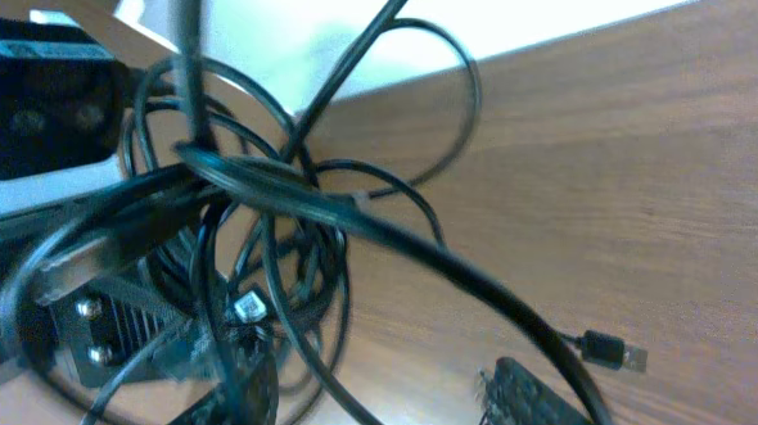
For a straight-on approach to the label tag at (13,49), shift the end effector 10.9 centimeters left and 6.7 centimeters up.
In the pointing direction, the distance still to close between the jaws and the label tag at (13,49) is 5.7 centimeters.
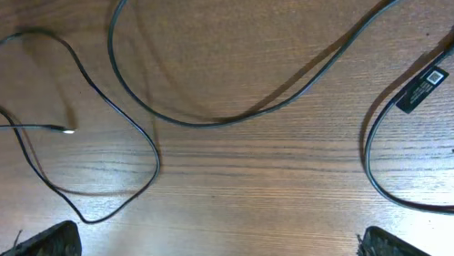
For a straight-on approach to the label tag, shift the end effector 14.0 centimeters right and 1.3 centimeters up.
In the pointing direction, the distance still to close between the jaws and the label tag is 13.2 centimeters.
